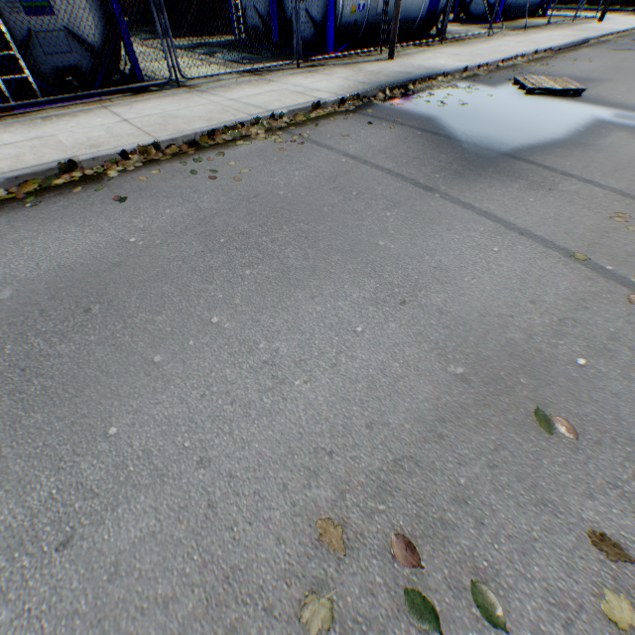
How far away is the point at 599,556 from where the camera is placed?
5.16 ft

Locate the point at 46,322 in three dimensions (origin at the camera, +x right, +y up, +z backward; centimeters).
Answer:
(-229, -5, -268)

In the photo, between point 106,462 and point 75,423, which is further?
point 75,423

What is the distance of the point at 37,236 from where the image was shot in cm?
360

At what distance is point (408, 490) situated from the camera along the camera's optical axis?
1.78 metres

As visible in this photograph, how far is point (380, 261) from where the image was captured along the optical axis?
128 inches

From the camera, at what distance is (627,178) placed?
180 inches

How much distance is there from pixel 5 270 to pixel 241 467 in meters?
3.27

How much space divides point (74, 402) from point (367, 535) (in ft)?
6.75

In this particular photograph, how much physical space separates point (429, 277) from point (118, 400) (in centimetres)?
277

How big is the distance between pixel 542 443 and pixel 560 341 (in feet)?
3.14

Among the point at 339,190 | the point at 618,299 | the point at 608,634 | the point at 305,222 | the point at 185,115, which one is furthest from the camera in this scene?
the point at 185,115

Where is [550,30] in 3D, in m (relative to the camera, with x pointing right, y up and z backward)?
(12.19, 15.05, -16.64)

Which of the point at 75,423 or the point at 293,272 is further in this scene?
the point at 293,272

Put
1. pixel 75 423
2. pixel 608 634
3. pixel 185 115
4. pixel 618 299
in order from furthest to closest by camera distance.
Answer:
1. pixel 185 115
2. pixel 618 299
3. pixel 75 423
4. pixel 608 634

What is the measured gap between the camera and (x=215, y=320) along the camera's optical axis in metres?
2.68

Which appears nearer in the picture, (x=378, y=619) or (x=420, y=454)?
(x=378, y=619)

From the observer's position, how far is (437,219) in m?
3.80

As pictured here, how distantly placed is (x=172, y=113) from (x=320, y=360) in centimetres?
651

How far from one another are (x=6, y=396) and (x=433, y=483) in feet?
9.40

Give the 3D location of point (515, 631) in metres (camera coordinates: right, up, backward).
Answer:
(0.87, -1.38, -1.39)

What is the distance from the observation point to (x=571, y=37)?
14.5 metres

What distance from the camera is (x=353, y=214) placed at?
390cm
